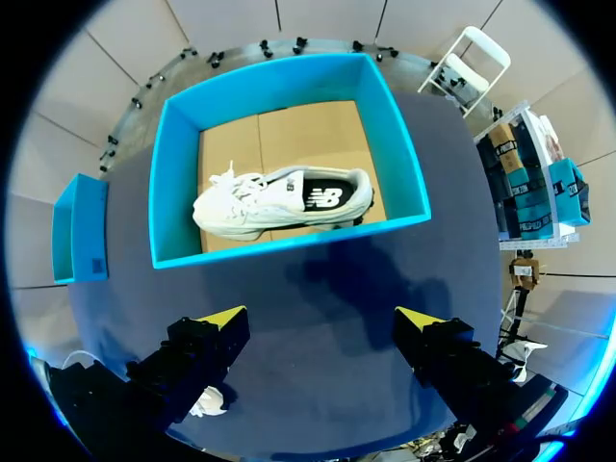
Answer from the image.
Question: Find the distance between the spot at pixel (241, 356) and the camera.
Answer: 0.336 m

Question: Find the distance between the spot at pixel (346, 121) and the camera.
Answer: 0.365 m

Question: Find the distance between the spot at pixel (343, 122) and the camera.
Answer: 0.364 m

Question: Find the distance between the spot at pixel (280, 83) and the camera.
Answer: 0.285 m

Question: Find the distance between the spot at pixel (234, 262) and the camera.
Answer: 0.348 m

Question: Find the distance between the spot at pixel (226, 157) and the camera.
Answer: 0.354 m

